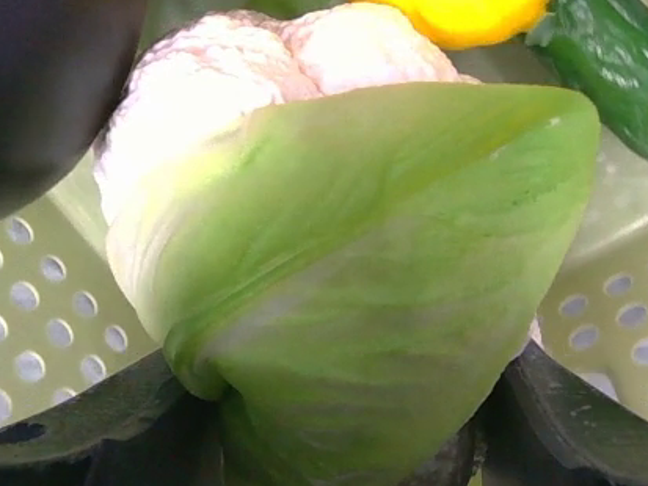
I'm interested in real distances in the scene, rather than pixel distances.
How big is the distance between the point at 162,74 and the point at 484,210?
52 mm

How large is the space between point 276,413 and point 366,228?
1.12 inches

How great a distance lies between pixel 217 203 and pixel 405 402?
1.44 inches

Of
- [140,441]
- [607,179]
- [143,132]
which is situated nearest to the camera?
[140,441]

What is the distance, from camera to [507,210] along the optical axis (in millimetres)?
84

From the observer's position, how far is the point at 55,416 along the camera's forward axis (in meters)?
0.087

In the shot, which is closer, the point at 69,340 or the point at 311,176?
the point at 311,176

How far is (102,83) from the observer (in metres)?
0.103

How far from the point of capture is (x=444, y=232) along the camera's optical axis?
8.4 centimetres

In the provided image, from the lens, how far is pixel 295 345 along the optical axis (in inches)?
3.49

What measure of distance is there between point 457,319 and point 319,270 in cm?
1.9

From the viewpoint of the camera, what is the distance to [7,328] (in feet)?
0.646

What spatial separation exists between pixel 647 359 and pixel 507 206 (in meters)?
0.107

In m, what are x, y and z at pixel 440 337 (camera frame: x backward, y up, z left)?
(-0.088, -0.012, -0.015)

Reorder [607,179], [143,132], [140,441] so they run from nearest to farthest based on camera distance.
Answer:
1. [140,441]
2. [143,132]
3. [607,179]

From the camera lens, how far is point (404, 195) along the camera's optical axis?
84 mm

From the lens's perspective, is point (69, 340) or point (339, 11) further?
point (69, 340)

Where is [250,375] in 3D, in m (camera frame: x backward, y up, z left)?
(-0.091, -0.017, 0.009)

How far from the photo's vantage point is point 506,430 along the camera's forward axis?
9.2 centimetres

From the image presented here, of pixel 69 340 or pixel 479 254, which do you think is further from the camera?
pixel 69 340

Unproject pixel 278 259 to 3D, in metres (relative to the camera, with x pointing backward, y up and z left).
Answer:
(-0.088, -0.002, 0.006)

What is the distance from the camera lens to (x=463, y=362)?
0.090 m
